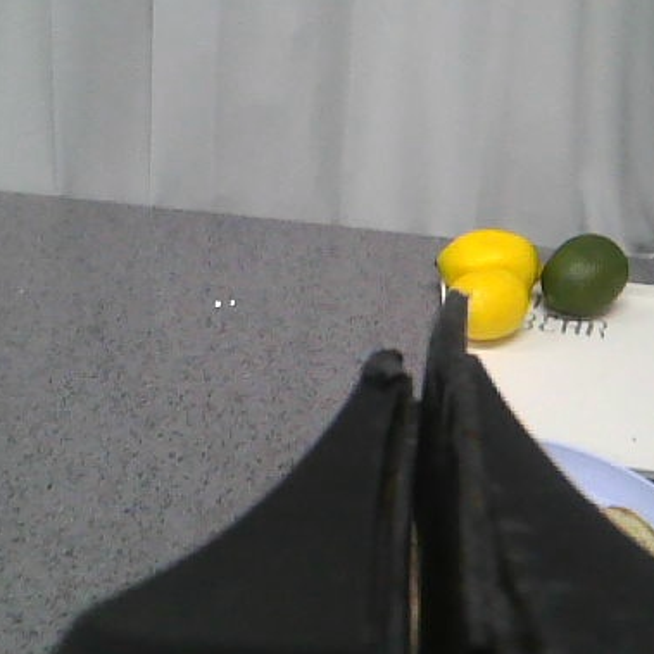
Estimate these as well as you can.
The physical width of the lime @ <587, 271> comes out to 7.8 cm.
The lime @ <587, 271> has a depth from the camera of 70.5 cm.
